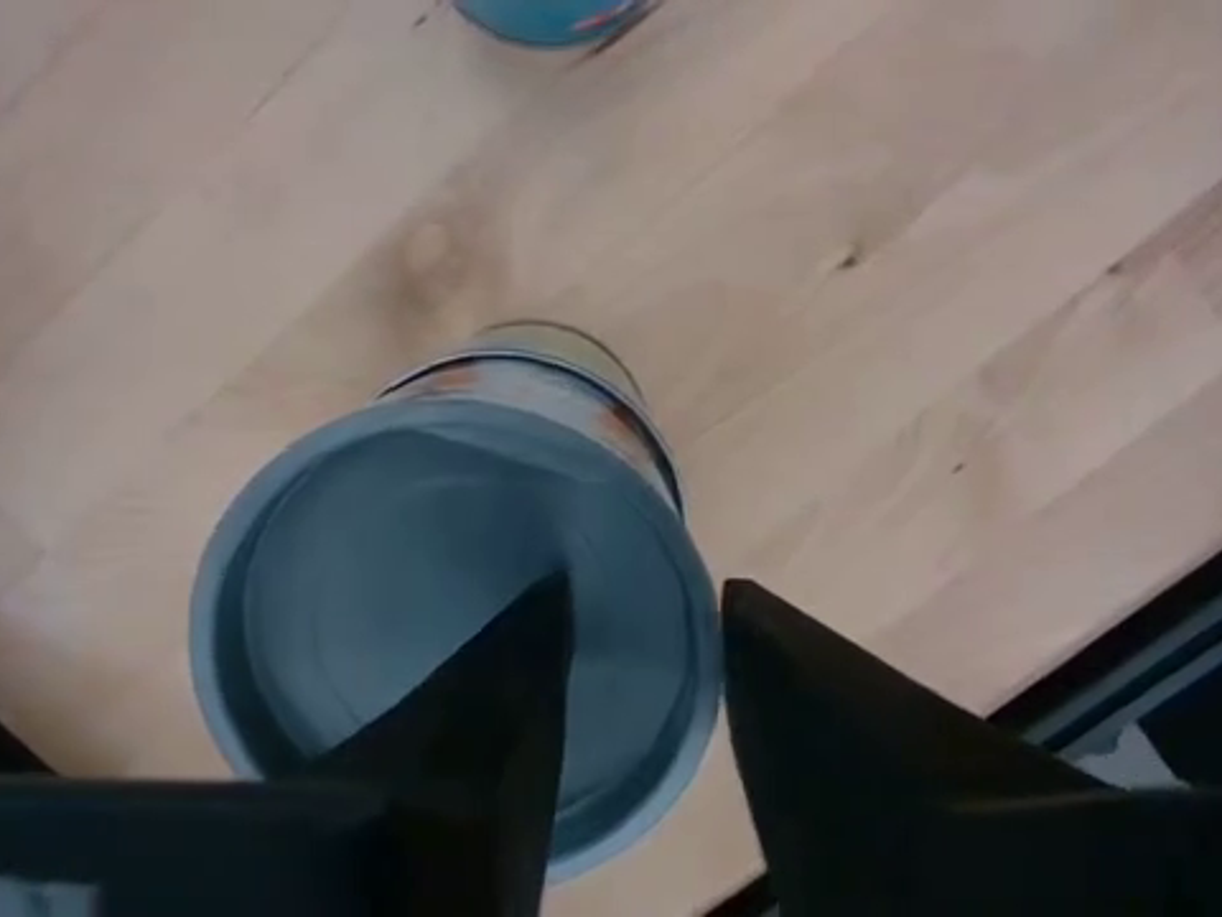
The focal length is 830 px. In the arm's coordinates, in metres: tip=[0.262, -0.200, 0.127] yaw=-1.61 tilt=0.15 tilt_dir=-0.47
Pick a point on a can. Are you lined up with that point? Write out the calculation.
Can: at (408, 584)
Where the gripper would land: (638, 611)
Error right in the picture ≈ -0.030 m
Error up in the picture ≈ 0.004 m
Picture right, in the arm's axes = (cos(yaw), sin(yaw)) = (cos(-1.61), sin(-1.61)) = (-0.039, -0.999)
Picture up, in the arm's axes = (-sin(yaw), cos(yaw)) = (0.999, -0.039)
Move = error right * picture right + error up * picture up = -0.030 * (-0.039, -0.999) + 0.004 * (0.999, -0.039) = (0.005, 0.030) m
New position = tip + move = (0.262, -0.200) + (0.005, 0.030) = (0.267, -0.170) m
Length of the move = sqrt(0.005^2 + 0.030^2) = 0.030 m
Lined up (within 0.02 m)? 0.030 >= 0.02, so no
